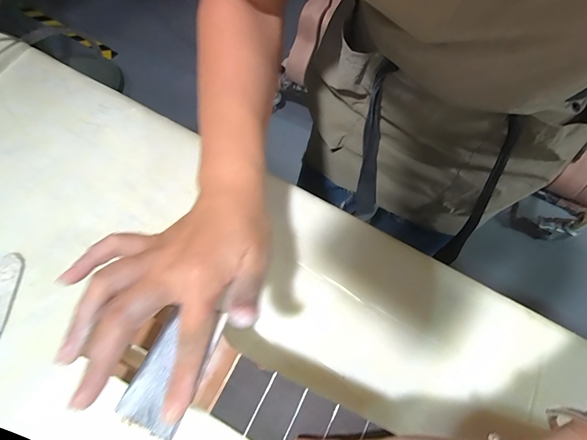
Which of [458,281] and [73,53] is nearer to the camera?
[458,281]

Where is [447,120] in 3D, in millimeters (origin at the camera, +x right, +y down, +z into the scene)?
(168, -109, 356)

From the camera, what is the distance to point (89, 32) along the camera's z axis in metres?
1.514

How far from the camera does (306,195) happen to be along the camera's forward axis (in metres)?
0.322

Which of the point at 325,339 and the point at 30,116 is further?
the point at 30,116

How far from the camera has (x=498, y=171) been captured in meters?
0.384

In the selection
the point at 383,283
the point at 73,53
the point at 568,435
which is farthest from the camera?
the point at 73,53

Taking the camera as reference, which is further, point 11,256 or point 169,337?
point 11,256

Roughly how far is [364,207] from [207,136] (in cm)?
31.4

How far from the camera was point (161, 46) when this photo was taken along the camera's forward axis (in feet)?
5.341

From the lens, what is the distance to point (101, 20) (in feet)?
5.146

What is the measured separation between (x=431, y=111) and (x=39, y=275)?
0.407 meters

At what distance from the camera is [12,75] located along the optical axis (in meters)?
0.407

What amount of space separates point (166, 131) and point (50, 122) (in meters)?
0.123

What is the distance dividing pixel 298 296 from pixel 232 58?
0.201 meters

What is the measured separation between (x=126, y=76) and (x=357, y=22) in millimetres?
1439

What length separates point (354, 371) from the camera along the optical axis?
0.246 meters

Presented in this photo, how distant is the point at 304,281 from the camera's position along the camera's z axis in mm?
282

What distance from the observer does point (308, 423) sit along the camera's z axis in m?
0.180

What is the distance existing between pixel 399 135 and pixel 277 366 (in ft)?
1.102

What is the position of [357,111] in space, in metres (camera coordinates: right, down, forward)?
(0.090, -0.151, 0.460)

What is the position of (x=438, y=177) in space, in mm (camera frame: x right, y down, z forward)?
(199, -58, 445)

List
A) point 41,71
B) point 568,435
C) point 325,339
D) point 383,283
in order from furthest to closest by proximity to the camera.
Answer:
point 41,71 > point 383,283 > point 325,339 > point 568,435
